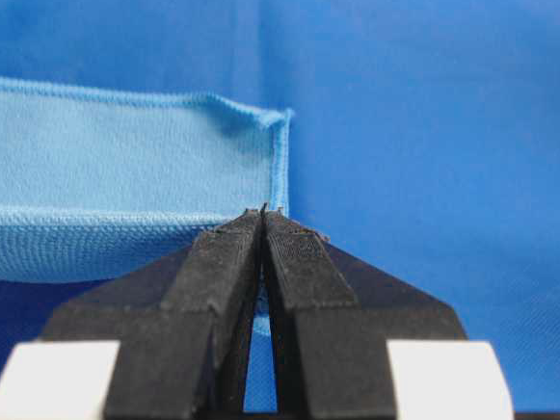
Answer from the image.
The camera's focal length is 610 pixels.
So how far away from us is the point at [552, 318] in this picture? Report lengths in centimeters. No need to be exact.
9

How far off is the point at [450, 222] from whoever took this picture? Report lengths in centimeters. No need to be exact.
26

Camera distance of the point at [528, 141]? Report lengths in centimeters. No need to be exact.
29

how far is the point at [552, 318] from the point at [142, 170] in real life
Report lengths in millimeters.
167

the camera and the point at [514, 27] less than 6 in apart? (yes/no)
no

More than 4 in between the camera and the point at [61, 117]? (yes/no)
yes

